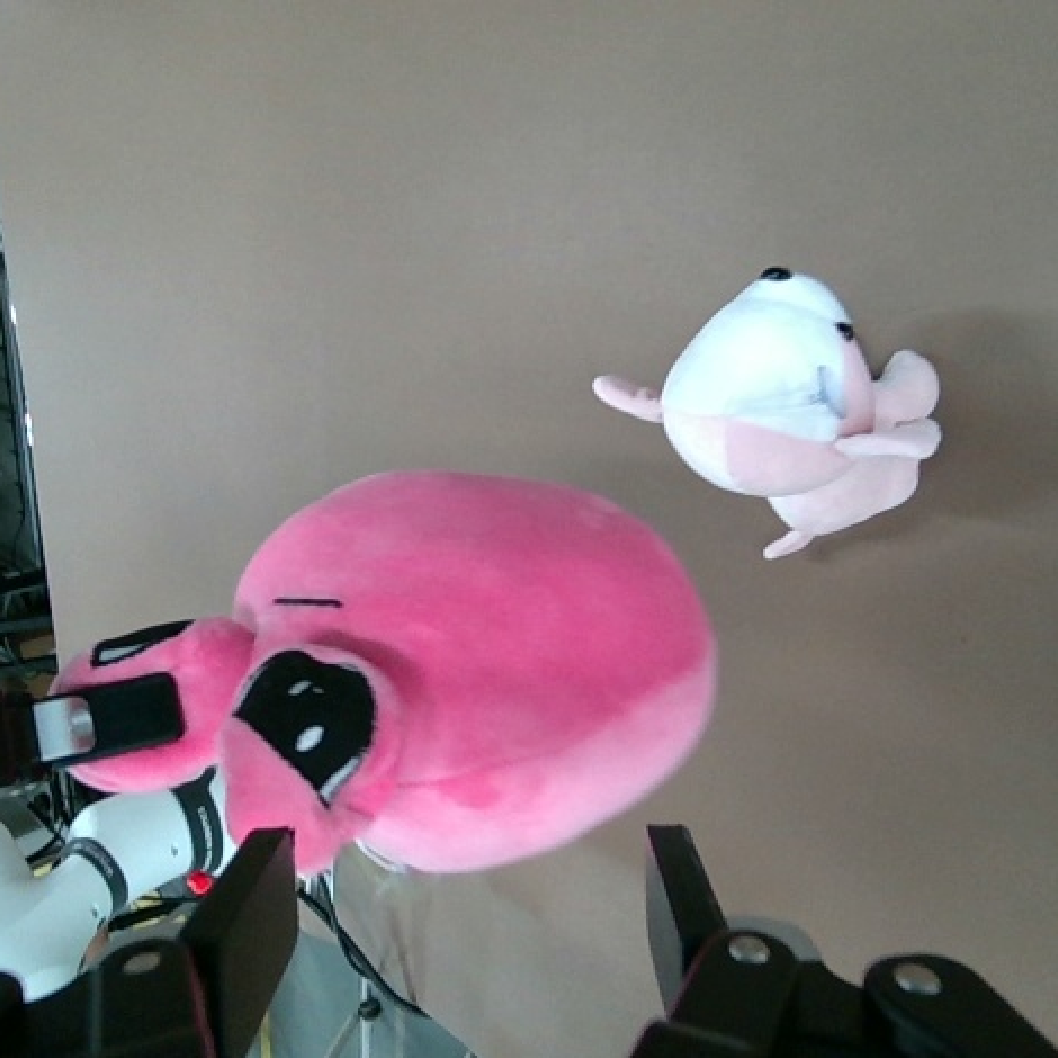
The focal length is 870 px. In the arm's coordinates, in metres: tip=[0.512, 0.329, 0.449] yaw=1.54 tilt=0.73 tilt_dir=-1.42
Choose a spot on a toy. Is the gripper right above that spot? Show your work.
Toy: pixel (500, 653)
Going straight down, the gripper lands at: (1022, 502)
Offset right in the image ≈ -0.052 m
Offset up in the image ≈ 0.009 m (as if seen from straight overhead; perspective puts the point's pixel below the landing spot)
Image right, in the arm's axes = (cos(yaw), sin(yaw)) = (cos(1.54), sin(1.54)) = (0.031, 1.000)
Image up, in the arm's axes = (-sin(yaw), cos(yaw)) = (-1.000, 0.031)
Move = offset right × image right + offset up × image up = -0.052 × (0.031, 1.000) + 0.009 × (-1.000, 0.031) = (-0.011, -0.052) m
Target = tip + move = (0.512, 0.329) + (-0.011, -0.052) = (0.501, 0.277) m
Distance to move = √((-0.011)² + (-0.052)²) = 0.053 m
Lined up (within 0.02 m)? 0.053 ≥ 0.02, so no
